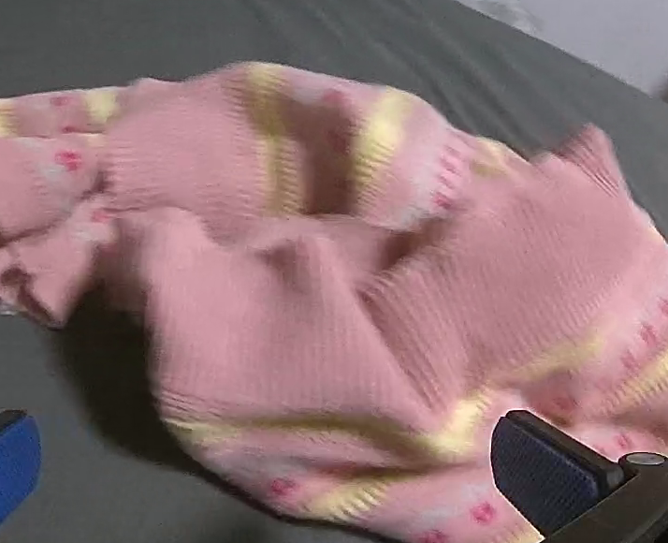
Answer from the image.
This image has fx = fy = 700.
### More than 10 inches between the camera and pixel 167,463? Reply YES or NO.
NO

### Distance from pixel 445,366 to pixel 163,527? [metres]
0.087 metres

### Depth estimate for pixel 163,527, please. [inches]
6.8 inches

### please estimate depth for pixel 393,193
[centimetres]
21.4 centimetres

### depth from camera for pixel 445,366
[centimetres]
18.8 centimetres

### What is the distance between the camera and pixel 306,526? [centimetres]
18.6 centimetres

